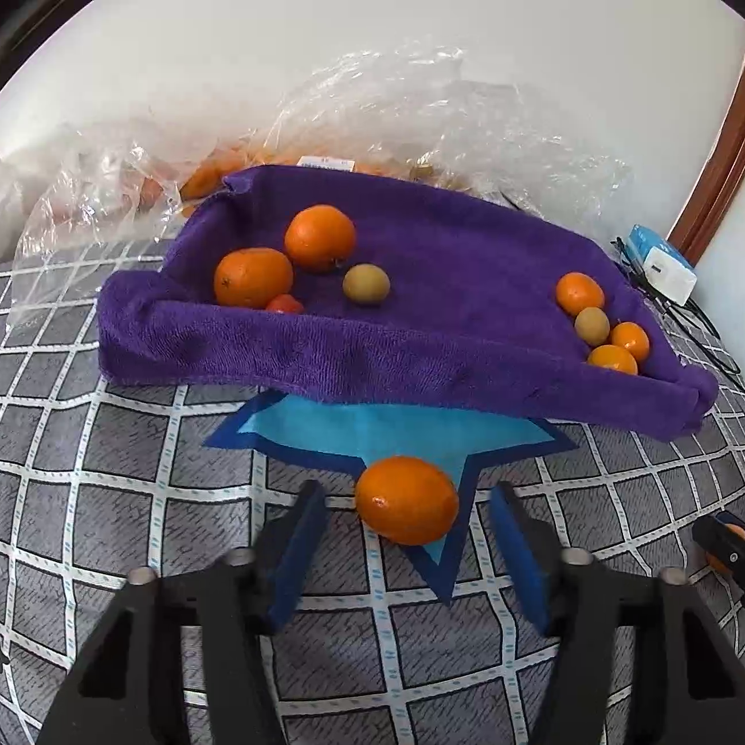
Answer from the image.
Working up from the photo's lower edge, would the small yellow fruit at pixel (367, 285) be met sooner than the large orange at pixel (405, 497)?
No.
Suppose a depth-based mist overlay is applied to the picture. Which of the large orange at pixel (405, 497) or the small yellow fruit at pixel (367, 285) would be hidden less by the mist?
The large orange.
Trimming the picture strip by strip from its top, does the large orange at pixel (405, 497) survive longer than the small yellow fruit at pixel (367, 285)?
Yes.
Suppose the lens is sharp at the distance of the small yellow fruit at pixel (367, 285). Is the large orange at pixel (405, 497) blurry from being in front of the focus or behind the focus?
In front of the focus.
